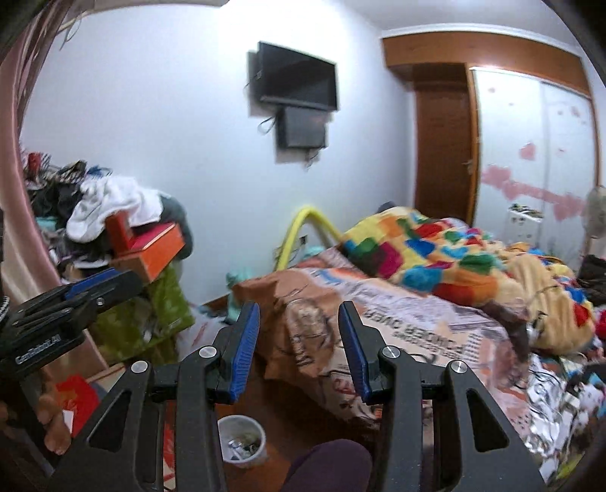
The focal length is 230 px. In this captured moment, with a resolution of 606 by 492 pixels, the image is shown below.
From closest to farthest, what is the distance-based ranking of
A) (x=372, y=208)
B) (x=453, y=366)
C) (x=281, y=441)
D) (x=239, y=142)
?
(x=453, y=366) → (x=281, y=441) → (x=239, y=142) → (x=372, y=208)

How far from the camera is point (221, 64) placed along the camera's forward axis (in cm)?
97.7

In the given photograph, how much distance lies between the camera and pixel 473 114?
58.11 inches

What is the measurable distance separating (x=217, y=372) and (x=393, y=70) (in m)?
3.179

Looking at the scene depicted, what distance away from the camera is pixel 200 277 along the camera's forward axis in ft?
4.342

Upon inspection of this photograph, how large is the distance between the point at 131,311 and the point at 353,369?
0.846 metres

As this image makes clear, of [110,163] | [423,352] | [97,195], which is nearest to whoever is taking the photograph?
[423,352]

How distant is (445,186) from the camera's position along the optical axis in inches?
99.08

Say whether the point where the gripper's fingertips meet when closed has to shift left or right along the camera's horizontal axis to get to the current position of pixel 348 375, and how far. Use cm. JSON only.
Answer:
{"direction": "right", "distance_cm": 13.4}

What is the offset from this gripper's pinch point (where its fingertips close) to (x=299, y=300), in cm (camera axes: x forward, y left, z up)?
(55.9, -1.0, -11.3)

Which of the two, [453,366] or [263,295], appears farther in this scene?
[263,295]

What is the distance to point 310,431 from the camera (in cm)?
70.5

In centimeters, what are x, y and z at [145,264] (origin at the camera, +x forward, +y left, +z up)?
(57.1, 42.8, -4.0)

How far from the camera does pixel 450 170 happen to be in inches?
94.44

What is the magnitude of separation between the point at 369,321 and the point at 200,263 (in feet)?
3.380

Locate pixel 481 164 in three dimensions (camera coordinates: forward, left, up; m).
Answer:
(1.624, -1.816, 0.839)

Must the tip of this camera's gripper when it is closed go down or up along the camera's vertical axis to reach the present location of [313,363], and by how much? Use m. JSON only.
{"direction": "down", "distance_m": 0.277}

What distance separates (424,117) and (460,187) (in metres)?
1.043

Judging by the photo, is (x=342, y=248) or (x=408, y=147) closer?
(x=342, y=248)

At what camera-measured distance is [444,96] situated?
6.692 feet

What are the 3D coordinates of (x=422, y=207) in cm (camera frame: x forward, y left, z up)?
(288.0, -177.2, 60.4)

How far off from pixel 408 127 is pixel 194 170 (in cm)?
282.4

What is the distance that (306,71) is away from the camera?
1254mm

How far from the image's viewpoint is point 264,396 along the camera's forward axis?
0.865 metres

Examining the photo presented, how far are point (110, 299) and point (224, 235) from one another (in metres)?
1.285

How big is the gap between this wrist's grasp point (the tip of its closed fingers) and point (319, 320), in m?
0.558
